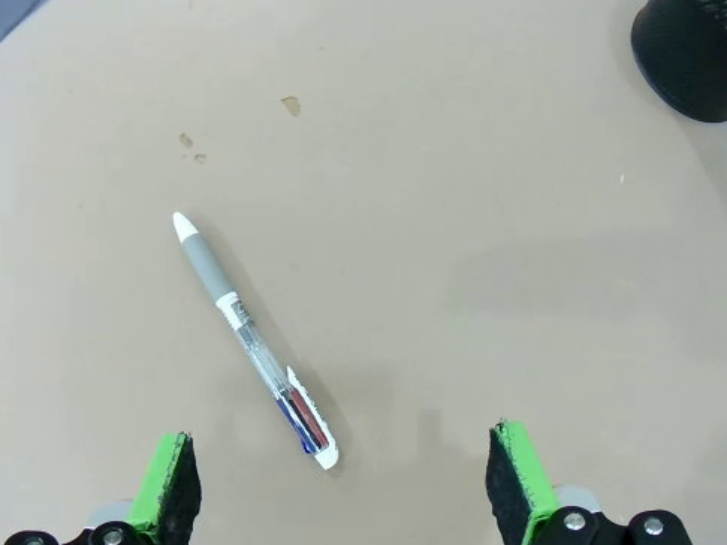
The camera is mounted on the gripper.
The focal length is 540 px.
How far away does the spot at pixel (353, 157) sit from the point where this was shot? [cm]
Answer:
Roughly 25.8 cm from the viewpoint.
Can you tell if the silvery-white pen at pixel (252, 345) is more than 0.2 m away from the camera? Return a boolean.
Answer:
True
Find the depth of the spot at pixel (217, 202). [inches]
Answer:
Its depth is about 10.2 in.
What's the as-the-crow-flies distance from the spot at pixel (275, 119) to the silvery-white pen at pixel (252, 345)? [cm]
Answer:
Just about 11.3 cm.
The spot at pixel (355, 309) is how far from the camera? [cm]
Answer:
Depth: 24.6 cm.
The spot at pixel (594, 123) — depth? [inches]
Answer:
It's 9.9 in away.
